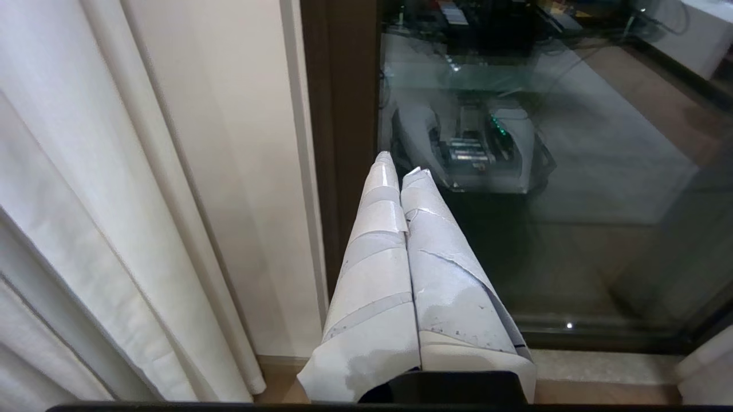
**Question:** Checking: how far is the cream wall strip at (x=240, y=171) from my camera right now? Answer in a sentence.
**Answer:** The photo places the cream wall strip at (x=240, y=171) at a depth of 0.553 m.

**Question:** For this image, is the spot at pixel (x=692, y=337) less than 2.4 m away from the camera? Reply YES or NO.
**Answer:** YES.

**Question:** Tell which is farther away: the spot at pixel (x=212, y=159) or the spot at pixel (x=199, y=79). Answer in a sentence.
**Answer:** Between the spot at pixel (x=212, y=159) and the spot at pixel (x=199, y=79), the object deeper in the scene is the spot at pixel (x=212, y=159).

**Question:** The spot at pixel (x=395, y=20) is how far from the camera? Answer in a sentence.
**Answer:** The spot at pixel (x=395, y=20) appears at a camera distance of 0.506 m.

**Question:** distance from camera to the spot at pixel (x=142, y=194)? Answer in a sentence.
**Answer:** Along the camera's viewing axis, the spot at pixel (x=142, y=194) is 0.444 m out.

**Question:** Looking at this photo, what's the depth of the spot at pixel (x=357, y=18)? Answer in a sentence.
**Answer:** The spot at pixel (x=357, y=18) appears at a camera distance of 0.483 m.

